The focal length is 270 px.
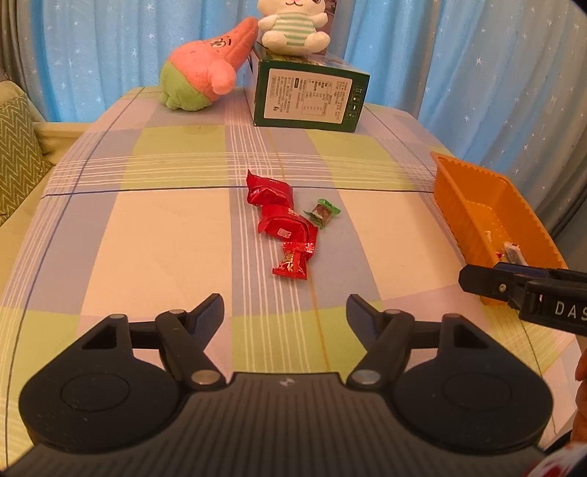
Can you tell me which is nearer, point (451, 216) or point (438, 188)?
point (451, 216)

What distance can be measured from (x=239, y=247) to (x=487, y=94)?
2.954 ft

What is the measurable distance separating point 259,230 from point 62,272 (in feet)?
0.723

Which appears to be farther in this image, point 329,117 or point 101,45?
point 101,45

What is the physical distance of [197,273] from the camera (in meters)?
0.249

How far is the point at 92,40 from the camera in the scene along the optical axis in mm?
621

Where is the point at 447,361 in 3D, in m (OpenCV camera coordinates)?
(0.044, 0.035, 0.059)

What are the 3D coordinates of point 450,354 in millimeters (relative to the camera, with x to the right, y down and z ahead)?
(47, 35, 62)

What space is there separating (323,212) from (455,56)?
0.774m

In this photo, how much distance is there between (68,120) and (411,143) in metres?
1.324

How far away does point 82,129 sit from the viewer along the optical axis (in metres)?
0.743

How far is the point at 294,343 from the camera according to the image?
0.218 meters

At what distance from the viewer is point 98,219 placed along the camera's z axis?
268 millimetres

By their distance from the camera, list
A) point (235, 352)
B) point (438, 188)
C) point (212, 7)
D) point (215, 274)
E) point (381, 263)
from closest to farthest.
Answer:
point (235, 352) → point (215, 274) → point (381, 263) → point (438, 188) → point (212, 7)

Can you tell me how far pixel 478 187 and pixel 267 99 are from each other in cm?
41.2

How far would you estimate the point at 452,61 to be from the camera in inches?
24.31

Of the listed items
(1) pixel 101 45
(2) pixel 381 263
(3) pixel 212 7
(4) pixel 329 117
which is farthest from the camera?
(1) pixel 101 45

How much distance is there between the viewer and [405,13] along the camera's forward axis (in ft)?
1.777

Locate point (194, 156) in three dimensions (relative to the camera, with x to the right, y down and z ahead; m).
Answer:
(-0.132, -0.109, 0.372)

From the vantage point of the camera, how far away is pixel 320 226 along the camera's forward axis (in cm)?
31.4

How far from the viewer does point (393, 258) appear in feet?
0.989

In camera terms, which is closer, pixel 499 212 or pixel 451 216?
pixel 451 216

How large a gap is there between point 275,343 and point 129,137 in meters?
0.399
